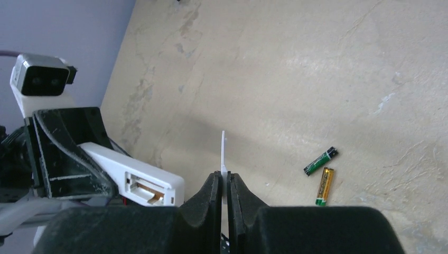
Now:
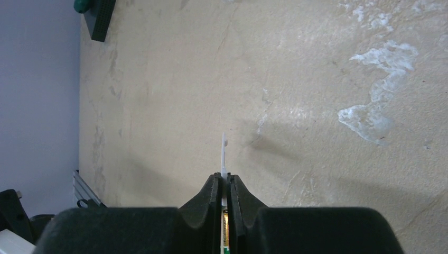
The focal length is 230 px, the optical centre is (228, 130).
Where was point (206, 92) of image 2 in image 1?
[322, 66]
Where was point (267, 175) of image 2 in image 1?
[383, 142]
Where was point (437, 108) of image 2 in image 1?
out of view
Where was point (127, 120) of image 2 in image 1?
[195, 78]
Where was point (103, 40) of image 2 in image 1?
[178, 0]
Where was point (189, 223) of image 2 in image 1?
on the gripper
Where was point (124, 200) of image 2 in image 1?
[168, 154]
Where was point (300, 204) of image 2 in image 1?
[417, 167]
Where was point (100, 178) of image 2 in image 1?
[132, 131]
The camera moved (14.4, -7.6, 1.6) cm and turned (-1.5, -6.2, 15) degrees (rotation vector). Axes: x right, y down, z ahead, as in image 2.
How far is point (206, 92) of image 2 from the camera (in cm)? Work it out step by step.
In image 1: (322, 66)
Lens distortion: small
With the camera's turn undone = (322, 66) rotated by (1.5, 6.2, -15) degrees = (331, 29)
Disparity in x = 331 − 206 = 125 px
Pixels from centre = 331 − 228 = 103 px
Depth = (focal length × move right − pixels from centre × move ahead) ÷ disparity = (230 × 14.4 − 103 × 1.6) ÷ 125 = (3312 − 164.8) ÷ 125 = 3147.2 ÷ 125 = 25.2 cm
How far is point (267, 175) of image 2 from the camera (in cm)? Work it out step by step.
In image 1: (383, 142)
Lens distortion: small
With the camera's turn undone = (383, 142) rotated by (1.5, 6.2, -15) degrees = (419, 89)
Disparity in x = 419 − 267 = 152 px
Pixels from centre = 419 − 228 = 191 px
Depth = (focal length × move right − pixels from centre × move ahead) ÷ disparity = (230 × 14.4 − 191 × 1.6) ÷ 152 = (3312 − 305.6) ÷ 152 = 3006.4 ÷ 152 = 19.8 cm
